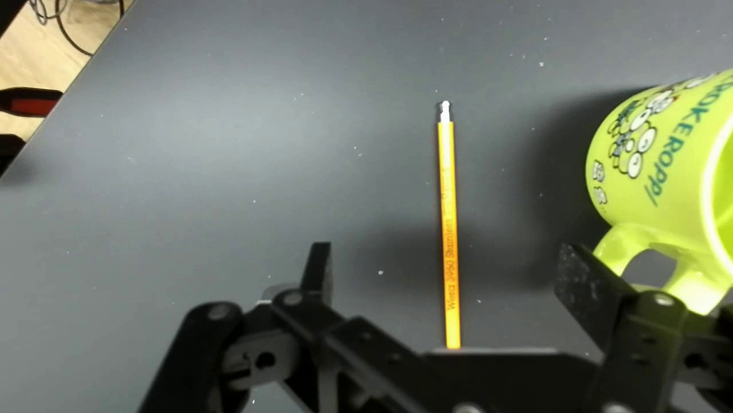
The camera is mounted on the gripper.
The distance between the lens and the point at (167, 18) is 24 centimetres.
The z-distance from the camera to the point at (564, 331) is 24 centimetres.
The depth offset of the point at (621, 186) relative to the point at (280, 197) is -6 centimetres.
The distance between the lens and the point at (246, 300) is 26 centimetres.
